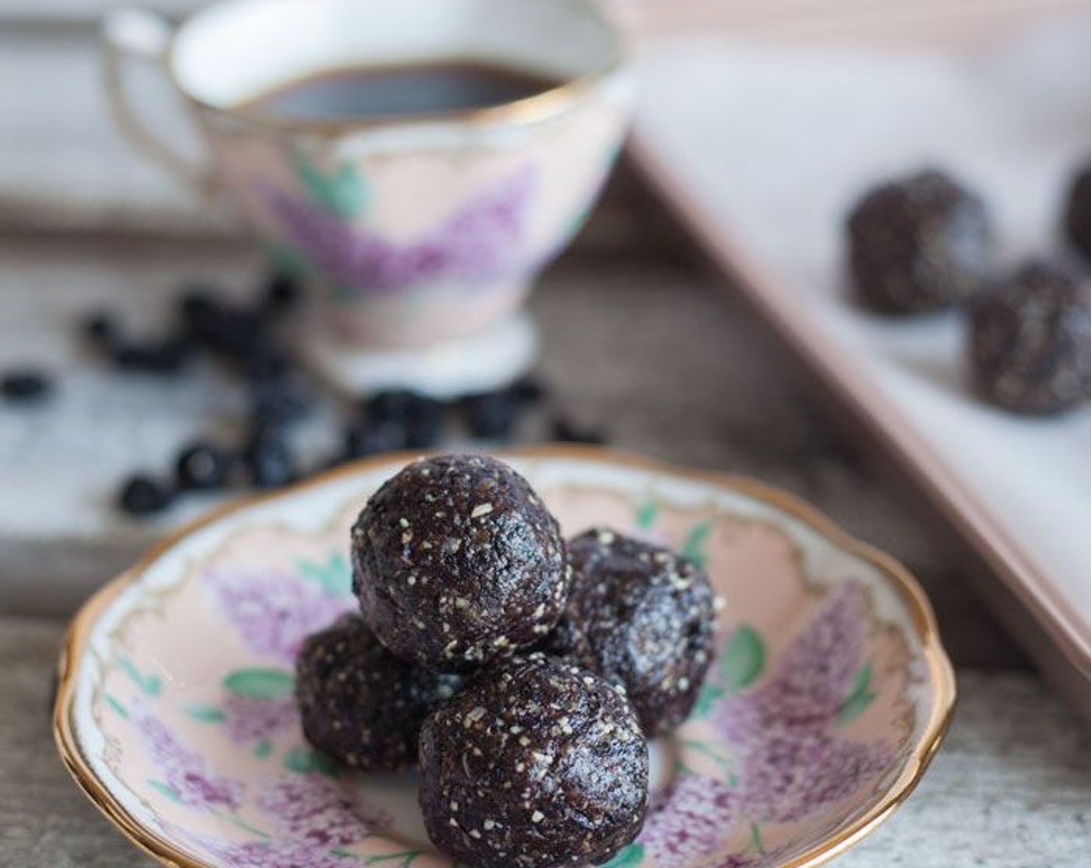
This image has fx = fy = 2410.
The chocolate energy ball at (x=457, y=563) — how wide is it in reality, in centimeters? Round it. Answer in JSON. Answer: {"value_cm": 3}
Find the distance between the chocolate energy ball at (x=457, y=563) and the camera. In centimeters, please. Round it. Answer in JSON. Answer: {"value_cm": 34}
I'm curious how long the teacup pedestal base is. In centimeters, please. Round it. Answer in JSON. Answer: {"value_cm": 4}
